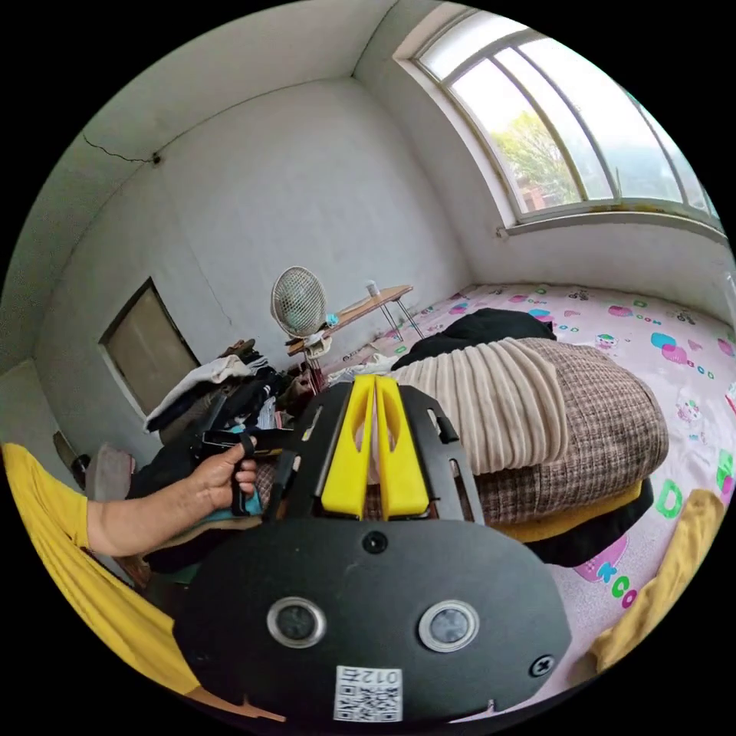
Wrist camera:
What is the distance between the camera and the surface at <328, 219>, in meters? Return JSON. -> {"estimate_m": 1.48}
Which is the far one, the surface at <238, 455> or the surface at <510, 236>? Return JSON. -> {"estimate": "surface at <510, 236>"}
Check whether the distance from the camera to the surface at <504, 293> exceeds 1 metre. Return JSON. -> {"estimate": true}
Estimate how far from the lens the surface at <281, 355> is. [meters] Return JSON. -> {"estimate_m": 1.80}
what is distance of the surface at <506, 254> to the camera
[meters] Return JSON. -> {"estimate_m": 1.52}
